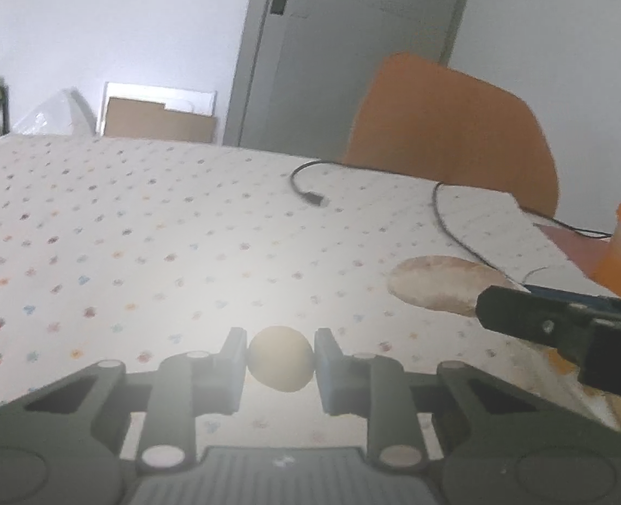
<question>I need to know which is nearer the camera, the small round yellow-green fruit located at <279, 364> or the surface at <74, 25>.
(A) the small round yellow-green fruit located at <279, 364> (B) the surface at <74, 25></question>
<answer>(A) the small round yellow-green fruit located at <279, 364></answer>
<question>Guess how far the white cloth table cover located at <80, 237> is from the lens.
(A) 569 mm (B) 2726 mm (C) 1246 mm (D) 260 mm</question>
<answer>(D) 260 mm</answer>
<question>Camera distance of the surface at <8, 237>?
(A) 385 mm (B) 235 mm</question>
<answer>(B) 235 mm</answer>
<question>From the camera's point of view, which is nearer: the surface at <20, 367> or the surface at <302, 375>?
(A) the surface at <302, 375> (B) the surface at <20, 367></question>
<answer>(A) the surface at <302, 375></answer>
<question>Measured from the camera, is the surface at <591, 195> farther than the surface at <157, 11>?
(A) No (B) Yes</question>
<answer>(A) No</answer>
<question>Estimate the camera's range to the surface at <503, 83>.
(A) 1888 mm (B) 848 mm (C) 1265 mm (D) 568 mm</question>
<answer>(C) 1265 mm</answer>
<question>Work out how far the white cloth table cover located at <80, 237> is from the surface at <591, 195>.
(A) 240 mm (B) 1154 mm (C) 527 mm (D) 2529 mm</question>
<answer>(B) 1154 mm</answer>
